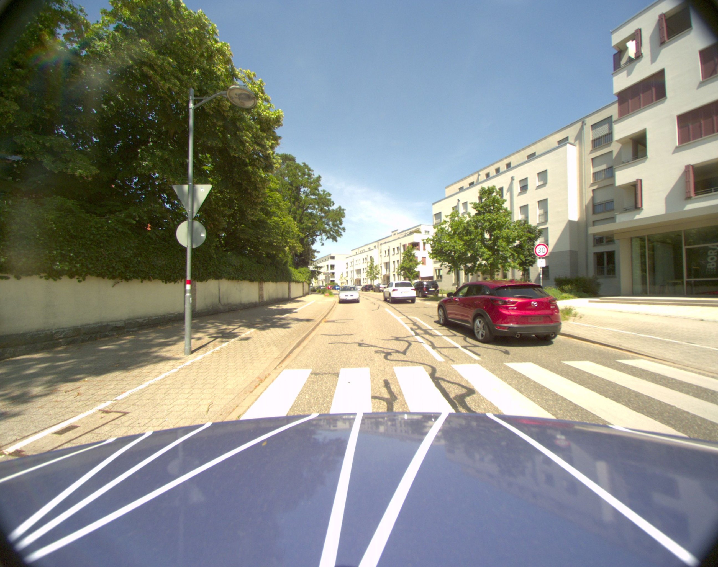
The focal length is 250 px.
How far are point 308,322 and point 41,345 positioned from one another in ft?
22.2

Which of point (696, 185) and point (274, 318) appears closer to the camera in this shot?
point (274, 318)

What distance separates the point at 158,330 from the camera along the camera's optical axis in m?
8.26

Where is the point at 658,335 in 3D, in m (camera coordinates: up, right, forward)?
(-1.33, 8.15, 6.90)

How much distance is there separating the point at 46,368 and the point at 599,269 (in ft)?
107

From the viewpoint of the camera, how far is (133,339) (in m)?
7.21

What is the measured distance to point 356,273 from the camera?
77.7 metres

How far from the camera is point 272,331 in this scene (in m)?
8.26

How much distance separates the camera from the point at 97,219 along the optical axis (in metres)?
7.72

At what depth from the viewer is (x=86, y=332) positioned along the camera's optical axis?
6.35 meters

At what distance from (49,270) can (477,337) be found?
9.89m

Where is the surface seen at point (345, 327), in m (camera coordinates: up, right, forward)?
(-1.55, -0.57, 9.58)

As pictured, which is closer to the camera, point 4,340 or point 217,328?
point 4,340

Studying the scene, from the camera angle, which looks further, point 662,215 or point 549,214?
point 549,214

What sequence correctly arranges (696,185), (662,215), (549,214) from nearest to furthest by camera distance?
(662,215) → (696,185) → (549,214)

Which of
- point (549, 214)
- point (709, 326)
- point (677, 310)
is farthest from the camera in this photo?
point (549, 214)

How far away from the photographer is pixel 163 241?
8302 mm

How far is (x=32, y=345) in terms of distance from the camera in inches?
213

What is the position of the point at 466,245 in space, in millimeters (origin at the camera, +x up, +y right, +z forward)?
(2505, 6570, 15616)

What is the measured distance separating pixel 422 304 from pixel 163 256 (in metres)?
14.4

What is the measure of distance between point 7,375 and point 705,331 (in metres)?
16.4

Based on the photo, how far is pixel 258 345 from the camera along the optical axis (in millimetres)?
6555

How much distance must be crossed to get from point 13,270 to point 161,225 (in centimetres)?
341
